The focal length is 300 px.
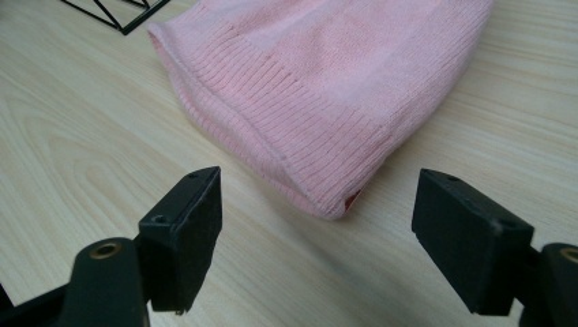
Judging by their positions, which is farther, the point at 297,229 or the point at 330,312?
the point at 297,229

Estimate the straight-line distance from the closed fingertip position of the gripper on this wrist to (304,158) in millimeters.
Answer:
24

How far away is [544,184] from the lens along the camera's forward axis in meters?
0.129

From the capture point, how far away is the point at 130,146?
193 mm

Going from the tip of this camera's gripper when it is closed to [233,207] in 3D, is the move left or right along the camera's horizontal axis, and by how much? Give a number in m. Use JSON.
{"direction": "left", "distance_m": 0.037}

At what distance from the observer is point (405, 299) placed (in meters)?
0.118

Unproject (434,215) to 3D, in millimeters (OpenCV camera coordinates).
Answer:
(43, 15, 86)

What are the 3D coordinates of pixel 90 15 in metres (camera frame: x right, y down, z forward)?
(-0.200, -0.149, 0.296)

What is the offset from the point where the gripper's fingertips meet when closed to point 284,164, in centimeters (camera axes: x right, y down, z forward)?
(-1.1, -0.6, 2.4)

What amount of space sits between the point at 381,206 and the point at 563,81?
11.8 centimetres

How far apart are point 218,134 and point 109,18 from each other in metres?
0.190

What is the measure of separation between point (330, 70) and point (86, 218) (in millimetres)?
164

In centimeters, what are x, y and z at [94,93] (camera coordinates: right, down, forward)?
(-15.2, -5.5, 23.1)

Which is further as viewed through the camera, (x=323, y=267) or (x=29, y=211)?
(x=29, y=211)

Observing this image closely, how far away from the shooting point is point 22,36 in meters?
0.304

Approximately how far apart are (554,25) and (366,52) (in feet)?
0.376

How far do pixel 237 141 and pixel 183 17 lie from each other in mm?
118

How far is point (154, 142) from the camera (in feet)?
0.624

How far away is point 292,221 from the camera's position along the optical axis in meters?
0.144

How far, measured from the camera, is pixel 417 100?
131 millimetres

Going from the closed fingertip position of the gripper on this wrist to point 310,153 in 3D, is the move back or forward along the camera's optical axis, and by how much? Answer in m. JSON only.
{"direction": "forward", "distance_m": 0.022}

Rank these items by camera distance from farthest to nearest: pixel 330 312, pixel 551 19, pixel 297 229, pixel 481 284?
pixel 551 19
pixel 297 229
pixel 330 312
pixel 481 284

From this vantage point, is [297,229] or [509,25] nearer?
[297,229]

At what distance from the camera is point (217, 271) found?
0.140 metres

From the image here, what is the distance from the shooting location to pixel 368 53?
16.0 centimetres

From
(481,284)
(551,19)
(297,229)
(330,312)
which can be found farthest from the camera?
(551,19)
